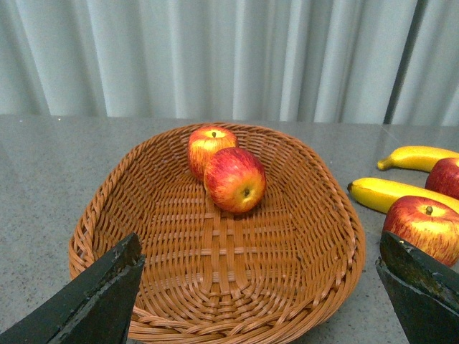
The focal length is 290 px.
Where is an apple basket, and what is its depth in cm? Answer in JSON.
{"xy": [337, 287], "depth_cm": 18.1}
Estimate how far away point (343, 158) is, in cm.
49.2
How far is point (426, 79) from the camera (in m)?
0.615
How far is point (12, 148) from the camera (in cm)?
50.8
